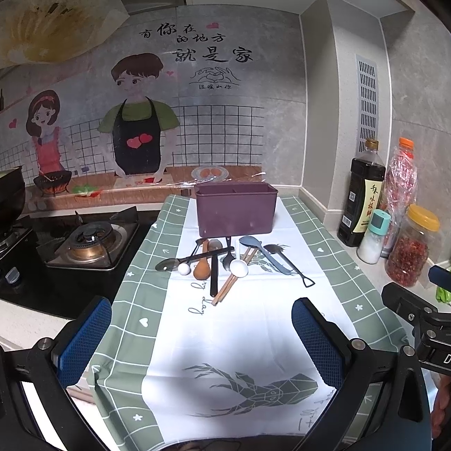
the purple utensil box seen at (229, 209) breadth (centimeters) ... 18
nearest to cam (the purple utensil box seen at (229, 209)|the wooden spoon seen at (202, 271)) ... wooden spoon
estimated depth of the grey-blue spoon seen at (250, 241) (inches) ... 18
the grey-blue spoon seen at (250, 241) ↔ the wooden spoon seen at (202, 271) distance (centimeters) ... 15
